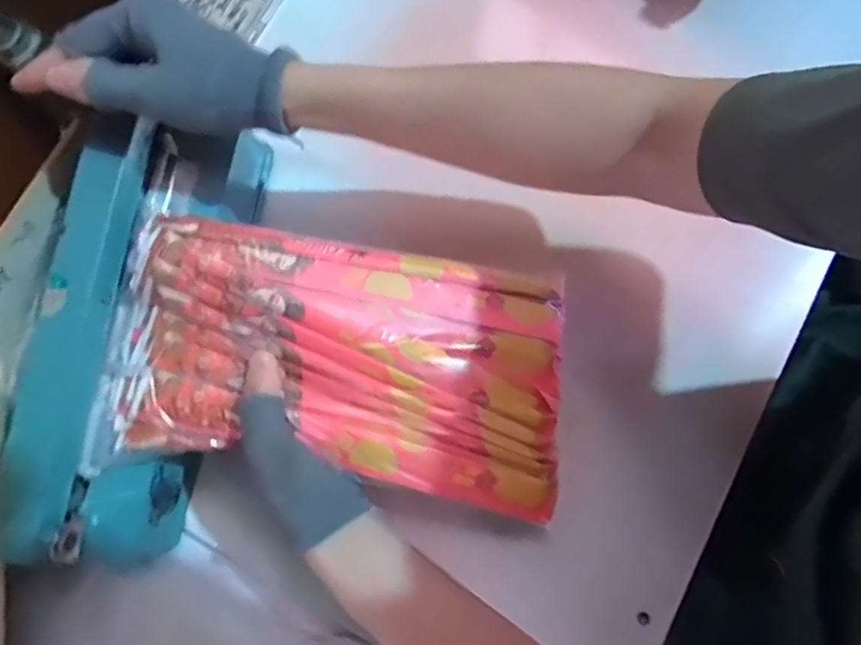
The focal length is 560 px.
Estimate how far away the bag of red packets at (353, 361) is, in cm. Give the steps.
Opposite edges: (119, 321), (559, 401)
Real size ≈ 28.0 cm
Size in pixels = √((559 - 119)² + (401 - 321)²) = 447 px
Distance from the camera = focal length · real size / size in pixels = 560 · 28.0 / 447 = 35.1 cm
